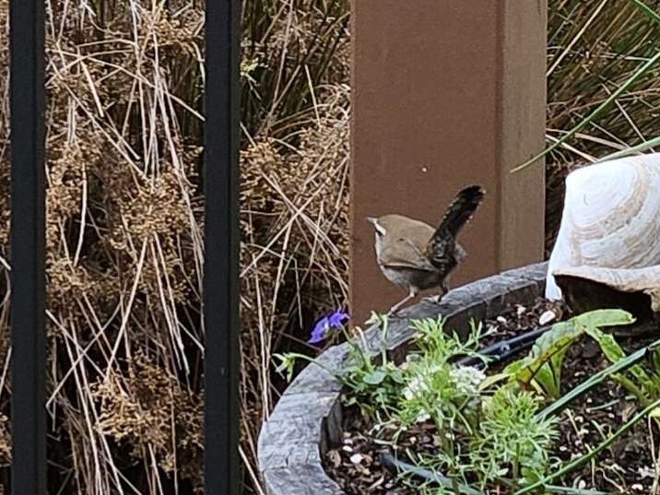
If I'm looking through this camera, how far away is the small brown bird? [feet] Answer: 4.4 feet
Which lies at the greater depth: the point at x=228, y=143 or the point at x=378, y=227? Answer: The point at x=378, y=227
Is it the point at x=23, y=89 or the point at x=431, y=207 that's farther from the camera? Answer: The point at x=431, y=207
Distance, the point at x=378, y=227 to the small brown bird seen at x=423, y=246? [feet] Answer: 0.1 feet
